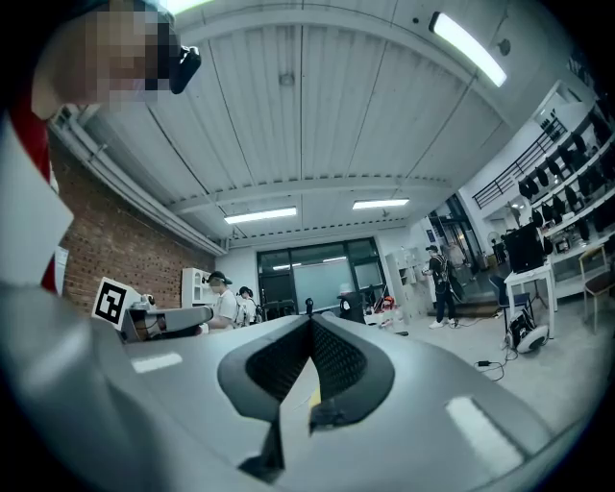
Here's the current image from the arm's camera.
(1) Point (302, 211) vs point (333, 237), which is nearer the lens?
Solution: point (302, 211)
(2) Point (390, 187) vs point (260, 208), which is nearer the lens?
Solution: point (390, 187)
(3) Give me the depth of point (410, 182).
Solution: 225 cm
